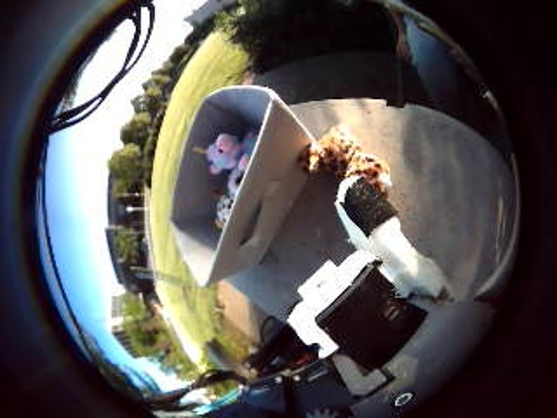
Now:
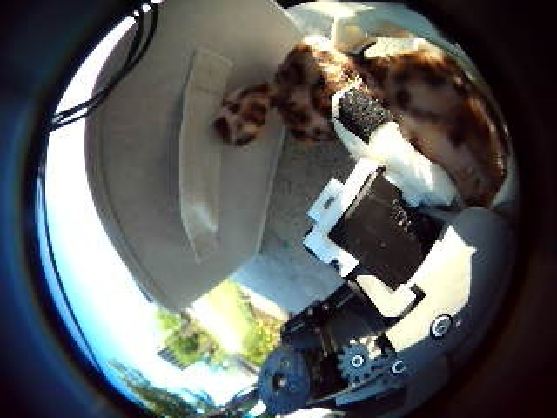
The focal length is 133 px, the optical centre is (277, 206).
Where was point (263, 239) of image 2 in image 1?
[264, 255]
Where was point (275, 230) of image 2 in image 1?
[274, 252]
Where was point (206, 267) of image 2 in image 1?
[236, 262]
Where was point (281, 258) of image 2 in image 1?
[272, 270]
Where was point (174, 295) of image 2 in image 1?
[217, 273]
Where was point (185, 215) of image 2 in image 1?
[251, 240]
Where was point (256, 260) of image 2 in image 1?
[254, 268]
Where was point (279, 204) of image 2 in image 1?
[280, 238]
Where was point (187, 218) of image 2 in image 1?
[250, 241]
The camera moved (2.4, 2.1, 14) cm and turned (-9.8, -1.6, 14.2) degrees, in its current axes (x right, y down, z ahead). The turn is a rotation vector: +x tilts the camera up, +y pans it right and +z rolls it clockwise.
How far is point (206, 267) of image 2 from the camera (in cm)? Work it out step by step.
In image 1: (236, 262)
Lens distortion: too large to triangulate
Depth ≈ 11.9 cm
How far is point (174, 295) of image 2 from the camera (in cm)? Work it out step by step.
In image 1: (217, 273)
Lens distortion: too large to triangulate
Depth ≈ 8.8 cm
